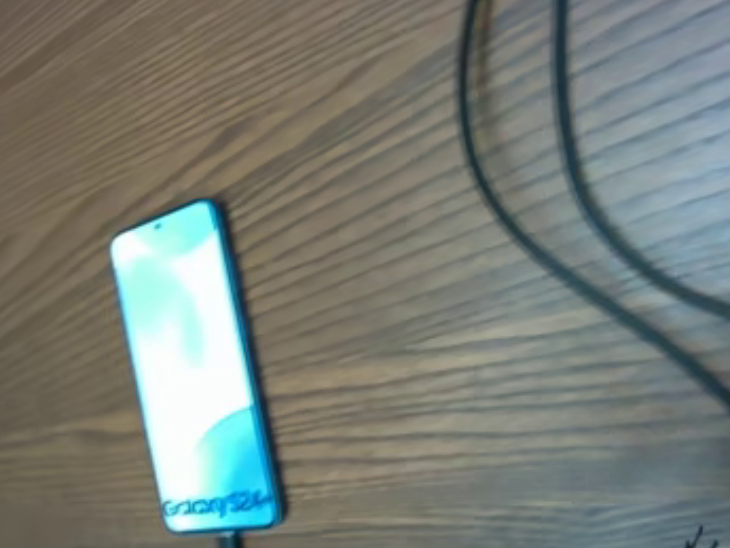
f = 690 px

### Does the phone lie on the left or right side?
Left

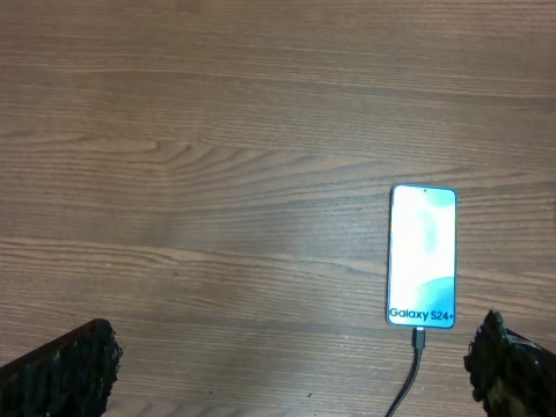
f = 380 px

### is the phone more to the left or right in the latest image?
Right

